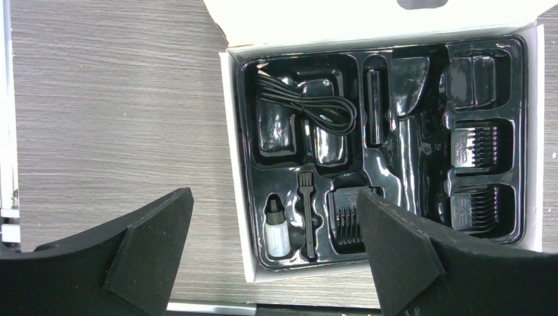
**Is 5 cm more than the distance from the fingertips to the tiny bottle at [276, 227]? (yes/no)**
no

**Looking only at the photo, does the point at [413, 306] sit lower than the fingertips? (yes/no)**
Yes.

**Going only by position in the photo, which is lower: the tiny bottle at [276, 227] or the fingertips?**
The tiny bottle at [276, 227] is lower in the photo.

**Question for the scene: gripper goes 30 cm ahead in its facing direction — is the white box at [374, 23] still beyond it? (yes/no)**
no

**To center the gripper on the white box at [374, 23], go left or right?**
Right, no doubt.

